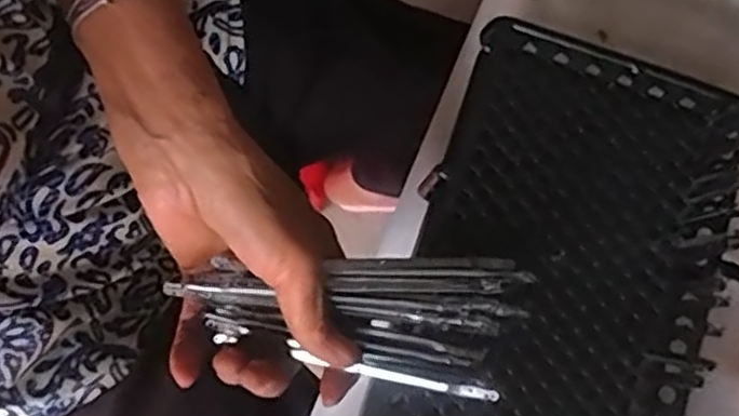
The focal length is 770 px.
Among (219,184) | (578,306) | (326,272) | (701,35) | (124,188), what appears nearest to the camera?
(219,184)

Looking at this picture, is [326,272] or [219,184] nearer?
[219,184]

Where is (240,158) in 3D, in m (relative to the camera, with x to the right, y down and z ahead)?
(-0.054, -0.021, 0.320)

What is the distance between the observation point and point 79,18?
1.098ft

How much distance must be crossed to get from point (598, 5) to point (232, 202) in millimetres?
317

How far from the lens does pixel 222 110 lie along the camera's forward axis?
32.4cm

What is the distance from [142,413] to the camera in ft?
1.643

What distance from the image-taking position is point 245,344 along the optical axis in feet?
1.202

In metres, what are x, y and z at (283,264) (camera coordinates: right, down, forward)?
(-0.037, 0.024, 0.329)

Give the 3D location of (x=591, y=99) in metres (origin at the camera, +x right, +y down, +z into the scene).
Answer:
(0.119, -0.059, 0.419)

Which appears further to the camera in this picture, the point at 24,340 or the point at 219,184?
the point at 24,340

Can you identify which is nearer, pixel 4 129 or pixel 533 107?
pixel 4 129

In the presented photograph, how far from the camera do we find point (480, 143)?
40.8 centimetres

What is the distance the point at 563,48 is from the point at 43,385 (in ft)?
1.179

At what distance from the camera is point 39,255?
1.366ft

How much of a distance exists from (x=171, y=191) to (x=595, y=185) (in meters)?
0.217

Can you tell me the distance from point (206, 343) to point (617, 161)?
0.229m

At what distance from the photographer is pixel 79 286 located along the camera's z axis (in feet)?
1.471

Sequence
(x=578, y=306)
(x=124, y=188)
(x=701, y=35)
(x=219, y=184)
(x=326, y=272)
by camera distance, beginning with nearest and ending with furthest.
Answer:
(x=219, y=184) → (x=326, y=272) → (x=578, y=306) → (x=124, y=188) → (x=701, y=35)

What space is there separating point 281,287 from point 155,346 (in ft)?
0.711

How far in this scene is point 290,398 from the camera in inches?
21.60

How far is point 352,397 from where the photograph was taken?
0.462 metres

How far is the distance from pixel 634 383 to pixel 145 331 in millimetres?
304
